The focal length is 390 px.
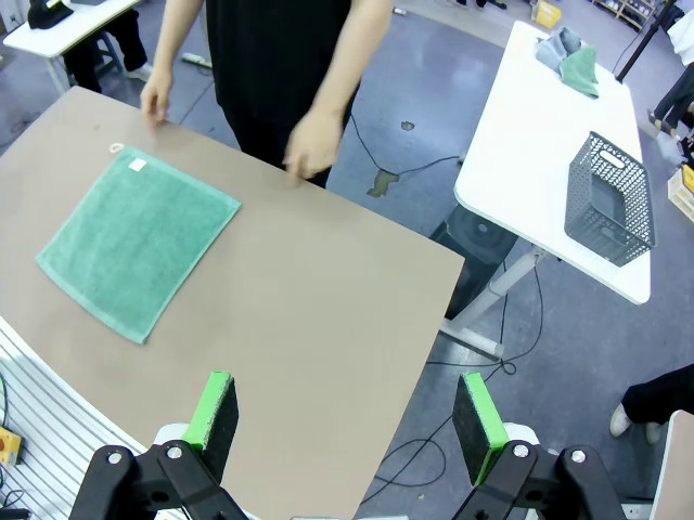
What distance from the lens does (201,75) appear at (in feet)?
7.282

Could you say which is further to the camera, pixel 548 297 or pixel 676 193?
pixel 676 193

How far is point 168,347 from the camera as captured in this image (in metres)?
0.617

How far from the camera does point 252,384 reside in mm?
611

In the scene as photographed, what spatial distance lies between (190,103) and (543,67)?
1.925 metres

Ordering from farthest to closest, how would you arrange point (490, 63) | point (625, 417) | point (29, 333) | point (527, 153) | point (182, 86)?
point (490, 63) → point (182, 86) → point (625, 417) → point (527, 153) → point (29, 333)

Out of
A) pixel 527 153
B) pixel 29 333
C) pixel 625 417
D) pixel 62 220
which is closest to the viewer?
pixel 29 333

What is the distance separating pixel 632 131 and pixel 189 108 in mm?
2270

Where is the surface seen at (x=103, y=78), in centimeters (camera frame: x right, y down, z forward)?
(-173.6, -134.7, 215.2)

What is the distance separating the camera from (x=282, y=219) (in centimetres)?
75.7

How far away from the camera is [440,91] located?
2409 millimetres

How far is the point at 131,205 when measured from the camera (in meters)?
0.729

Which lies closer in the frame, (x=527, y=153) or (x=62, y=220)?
(x=62, y=220)

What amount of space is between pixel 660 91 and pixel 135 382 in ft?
18.542

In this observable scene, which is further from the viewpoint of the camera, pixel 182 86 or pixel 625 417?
pixel 182 86

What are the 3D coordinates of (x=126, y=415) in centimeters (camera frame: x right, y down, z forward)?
(-37.4, 24.7, 55.2)

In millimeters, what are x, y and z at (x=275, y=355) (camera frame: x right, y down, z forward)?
(-122, 147, 638)

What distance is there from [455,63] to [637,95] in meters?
2.346

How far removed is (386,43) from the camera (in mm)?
2606

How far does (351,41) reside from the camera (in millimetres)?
620

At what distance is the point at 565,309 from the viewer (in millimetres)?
1783

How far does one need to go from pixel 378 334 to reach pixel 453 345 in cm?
106.4

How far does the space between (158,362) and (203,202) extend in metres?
0.333
